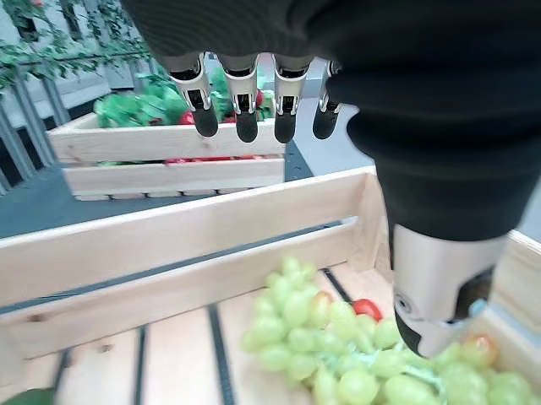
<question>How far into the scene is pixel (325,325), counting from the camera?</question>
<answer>0.227 meters.</answer>
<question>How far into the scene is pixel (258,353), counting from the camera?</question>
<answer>0.242 meters.</answer>
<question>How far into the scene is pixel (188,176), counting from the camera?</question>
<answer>0.527 meters.</answer>
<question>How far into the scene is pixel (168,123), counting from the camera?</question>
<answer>0.567 meters.</answer>
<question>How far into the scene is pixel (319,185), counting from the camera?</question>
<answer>0.278 meters.</answer>
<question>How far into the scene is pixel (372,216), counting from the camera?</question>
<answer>0.305 meters.</answer>
